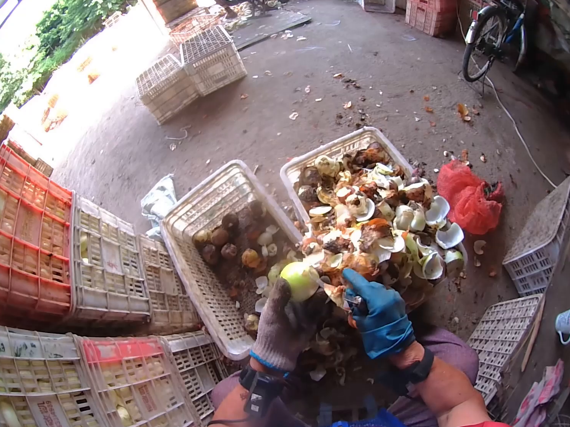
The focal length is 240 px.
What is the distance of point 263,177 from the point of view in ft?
3.329

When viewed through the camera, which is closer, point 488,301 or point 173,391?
point 173,391

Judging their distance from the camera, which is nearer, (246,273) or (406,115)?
(246,273)

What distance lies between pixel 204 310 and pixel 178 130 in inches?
43.82

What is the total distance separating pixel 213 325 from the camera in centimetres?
56.5

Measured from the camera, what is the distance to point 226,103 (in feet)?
4.158

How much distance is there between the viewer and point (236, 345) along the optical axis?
0.582 metres

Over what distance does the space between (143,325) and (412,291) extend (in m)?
0.788

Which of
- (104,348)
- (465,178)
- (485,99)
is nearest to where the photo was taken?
(104,348)

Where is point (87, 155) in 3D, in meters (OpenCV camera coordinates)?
(-1.771, -0.532, 1.507)

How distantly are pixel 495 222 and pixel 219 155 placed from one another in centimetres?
129.9

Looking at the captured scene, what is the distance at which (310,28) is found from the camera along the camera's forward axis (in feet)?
5.229

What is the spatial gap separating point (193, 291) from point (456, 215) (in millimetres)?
901

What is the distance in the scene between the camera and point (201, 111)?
1280 mm

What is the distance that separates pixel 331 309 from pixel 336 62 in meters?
1.461

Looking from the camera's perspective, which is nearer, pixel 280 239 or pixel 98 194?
pixel 280 239

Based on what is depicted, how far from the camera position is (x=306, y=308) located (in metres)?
0.347

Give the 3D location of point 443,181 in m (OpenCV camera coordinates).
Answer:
(0.673, -0.137, 0.826)

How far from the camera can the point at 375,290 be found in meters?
0.318

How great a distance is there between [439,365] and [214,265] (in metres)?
0.806

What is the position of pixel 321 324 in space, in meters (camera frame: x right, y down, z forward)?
(0.119, 0.363, 0.701)

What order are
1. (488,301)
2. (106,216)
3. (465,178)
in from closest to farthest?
1. (106,216)
2. (488,301)
3. (465,178)

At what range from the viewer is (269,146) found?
1.081m
